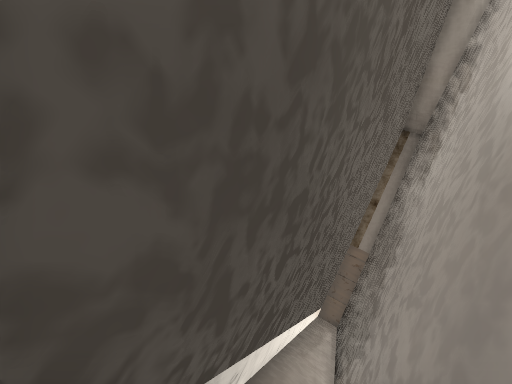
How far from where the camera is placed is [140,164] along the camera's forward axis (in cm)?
7.6

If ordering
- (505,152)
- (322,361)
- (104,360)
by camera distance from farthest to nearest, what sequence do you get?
(322,361), (505,152), (104,360)

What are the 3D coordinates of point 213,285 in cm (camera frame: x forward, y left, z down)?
(14.9, 2.4, 5.3)

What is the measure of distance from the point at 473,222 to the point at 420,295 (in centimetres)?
8.3

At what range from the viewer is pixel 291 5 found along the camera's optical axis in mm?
109

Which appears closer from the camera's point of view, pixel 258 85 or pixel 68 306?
pixel 68 306

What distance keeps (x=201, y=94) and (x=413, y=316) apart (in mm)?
246

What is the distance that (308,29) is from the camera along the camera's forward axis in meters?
0.130

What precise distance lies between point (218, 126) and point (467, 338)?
0.498 feet

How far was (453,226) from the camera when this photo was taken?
0.225m

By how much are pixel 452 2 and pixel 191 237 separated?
1.465 m

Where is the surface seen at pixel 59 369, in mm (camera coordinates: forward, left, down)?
(79, 58, 53)

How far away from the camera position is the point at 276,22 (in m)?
0.105

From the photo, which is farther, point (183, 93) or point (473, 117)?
point (473, 117)

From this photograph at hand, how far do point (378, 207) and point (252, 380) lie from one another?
1.580 metres

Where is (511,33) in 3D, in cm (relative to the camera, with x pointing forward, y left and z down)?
(34.1, -32.8, -20.4)

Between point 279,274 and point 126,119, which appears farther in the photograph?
point 279,274

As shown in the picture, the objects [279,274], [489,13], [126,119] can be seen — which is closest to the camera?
[126,119]

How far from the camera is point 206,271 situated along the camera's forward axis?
136 mm

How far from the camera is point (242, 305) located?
8.30 inches

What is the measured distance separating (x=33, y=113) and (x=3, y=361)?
60 millimetres

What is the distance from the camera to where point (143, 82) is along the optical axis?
0.219 ft

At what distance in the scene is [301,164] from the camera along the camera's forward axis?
20.2 centimetres
